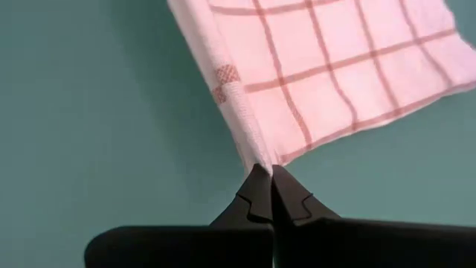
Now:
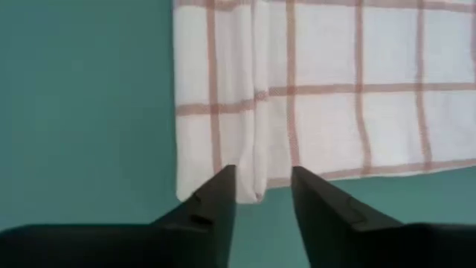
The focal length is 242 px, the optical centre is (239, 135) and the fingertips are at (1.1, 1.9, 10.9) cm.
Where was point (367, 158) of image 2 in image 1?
[353, 116]
